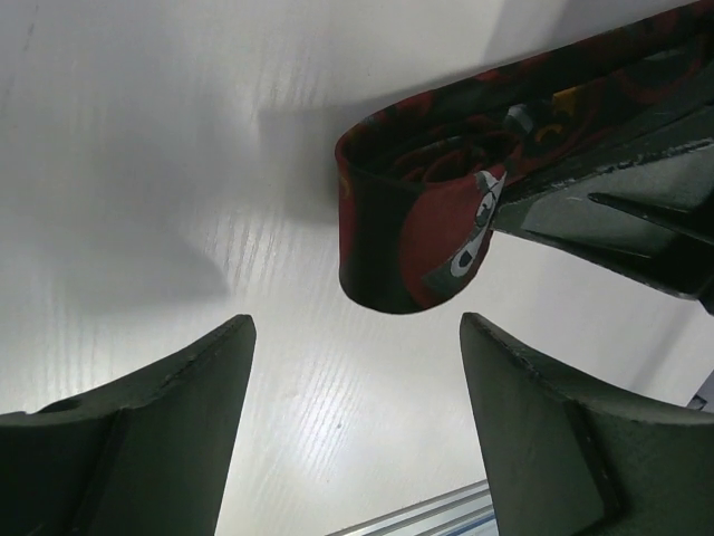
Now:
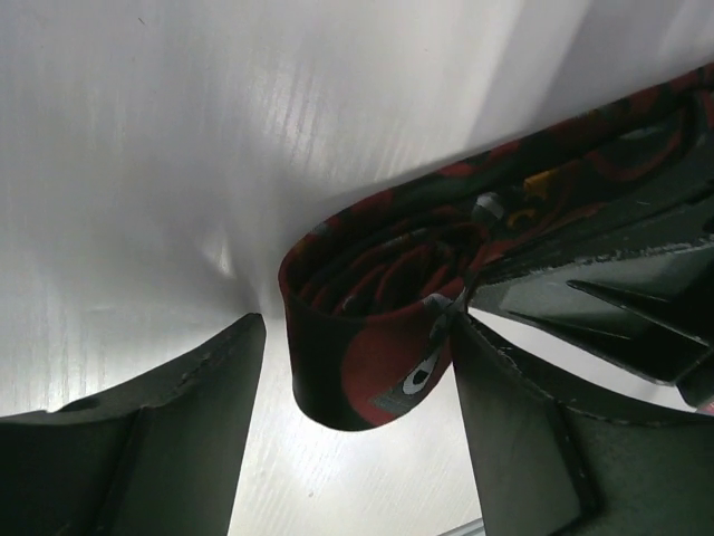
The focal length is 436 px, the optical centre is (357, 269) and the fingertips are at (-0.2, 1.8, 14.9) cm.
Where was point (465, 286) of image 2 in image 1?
[506, 171]
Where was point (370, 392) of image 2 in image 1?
[421, 270]
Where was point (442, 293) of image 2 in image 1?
[489, 171]
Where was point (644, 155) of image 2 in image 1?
[666, 77]
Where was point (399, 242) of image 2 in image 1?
[437, 147]
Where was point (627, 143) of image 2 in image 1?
[650, 64]
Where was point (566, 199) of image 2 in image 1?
[591, 117]
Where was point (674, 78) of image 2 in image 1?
[693, 2]
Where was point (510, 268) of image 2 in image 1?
[531, 185]
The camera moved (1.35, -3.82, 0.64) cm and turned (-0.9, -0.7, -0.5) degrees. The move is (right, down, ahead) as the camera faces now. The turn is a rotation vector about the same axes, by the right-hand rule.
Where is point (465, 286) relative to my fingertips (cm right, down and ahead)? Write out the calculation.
In image 1: (506, 171)
Lens distortion: small
With the camera's turn undone = (506, 171) rotated by (0.9, 0.7, 0.5) degrees = (513, 165)
Shift in y = 165 - 286 = -121 px
Pixels from centre = 165 - 269 = -104 px
Depth = (focal length · move down - pixels from centre · move ahead) / shift = (436 · (-3.82) - (-104) · 0.64) / (-121) = (-1665.52 - (-66.56)) / (-121) = -1598.96 / (-121) = 13.2 cm
Right of the camera = (x - centre x) · depth / focal length = (465 - 357) · 13.2 / 436 = 3.3 cm
Down from the camera = (y - centre y) · depth / focal length = (286 - 269) · 13.2 / 436 = 0.5 cm
Offset = (right, down, depth) - fingertips = (3.3, 0.5, 13.2) - (-0.2, 1.8, 14.9) = (3.5, -1.3, -1.7) cm
Would the fingertips close on that exact spot? no
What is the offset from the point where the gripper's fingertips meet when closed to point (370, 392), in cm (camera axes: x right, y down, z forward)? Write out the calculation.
In image 1: (421, 270)
Lens distortion: small
With the camera's turn undone = (421, 270) rotated by (0.9, 0.7, 0.5) degrees = (426, 264)
Shift in y = 264 - 392 = -128 px
Pixels from centre = 264 - 269 = -5 px
Depth = (focal length · move down - pixels from centre · move ahead) / shift = (436 · (-3.82) - (-5) · 0.64) / (-128) = (-1665.52 - (-3.2)) / (-128) = -1662.32 / (-128) = 13.0 cm
Right of the camera = (x - centre x) · depth / focal length = (370 - 357) · 13.0 / 436 = 0.4 cm
Down from the camera = (y - centre y) · depth / focal length = (392 - 269) · 13.0 / 436 = 3.7 cm
Offset = (right, down, depth) - fingertips = (0.4, 3.7, 13.0) - (-0.2, 1.8, 14.9) = (0.6, 1.9, -1.9) cm
Would the fingertips close on that exact spot? maybe
